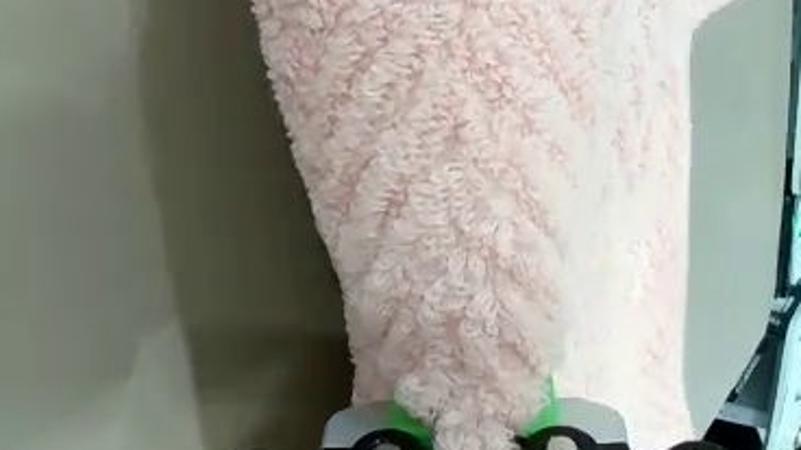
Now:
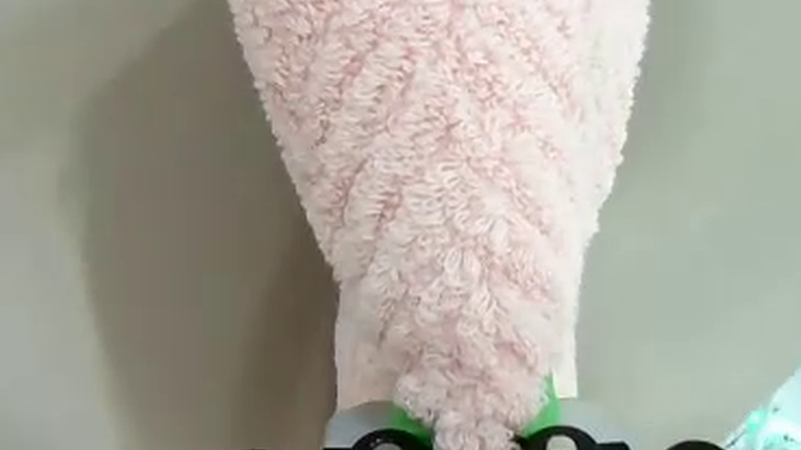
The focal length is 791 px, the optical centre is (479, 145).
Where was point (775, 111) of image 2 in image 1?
hidden
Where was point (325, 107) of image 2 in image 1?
moved
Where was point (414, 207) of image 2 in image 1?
moved
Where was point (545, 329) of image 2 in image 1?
moved
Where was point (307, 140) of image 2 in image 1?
moved
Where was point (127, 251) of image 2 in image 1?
out of view
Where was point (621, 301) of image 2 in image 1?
out of view
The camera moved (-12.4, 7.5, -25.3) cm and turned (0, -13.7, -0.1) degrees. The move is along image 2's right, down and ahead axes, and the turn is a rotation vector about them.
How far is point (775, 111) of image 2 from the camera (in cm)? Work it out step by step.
In image 1: hidden, so can't triangulate
Estimated depth ≈ 52.9 cm
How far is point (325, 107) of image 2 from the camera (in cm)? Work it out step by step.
In image 1: it moved, so can't triangulate
Estimated depth ≈ 11.8 cm
